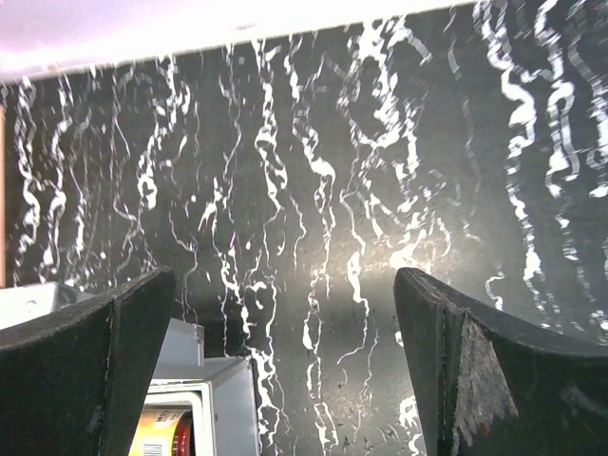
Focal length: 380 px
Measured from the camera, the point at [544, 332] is 0.08 meters away.
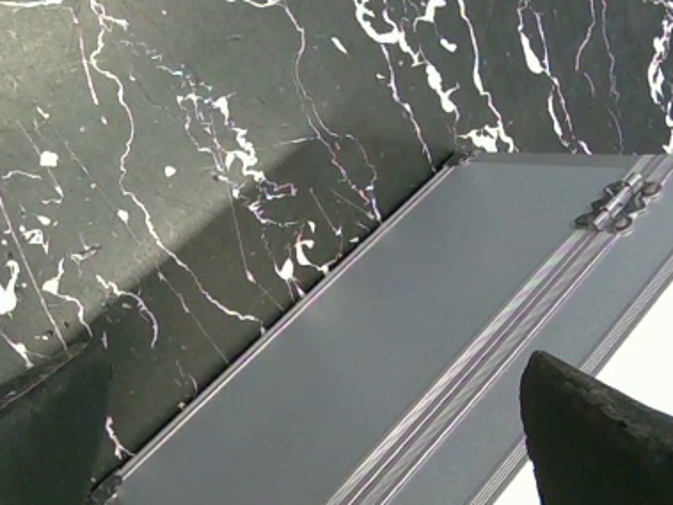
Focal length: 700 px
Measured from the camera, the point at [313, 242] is 0.34 meters away.
